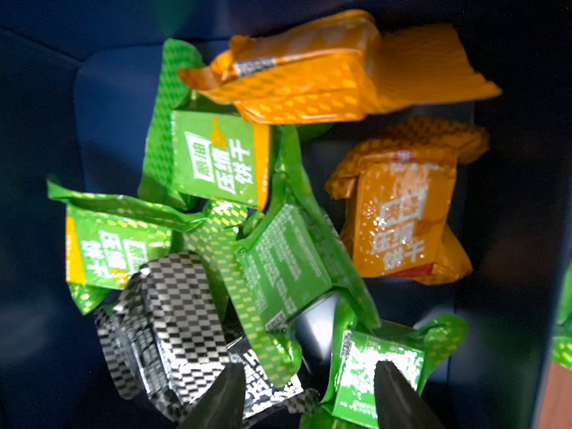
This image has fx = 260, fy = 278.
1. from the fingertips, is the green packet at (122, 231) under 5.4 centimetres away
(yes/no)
no
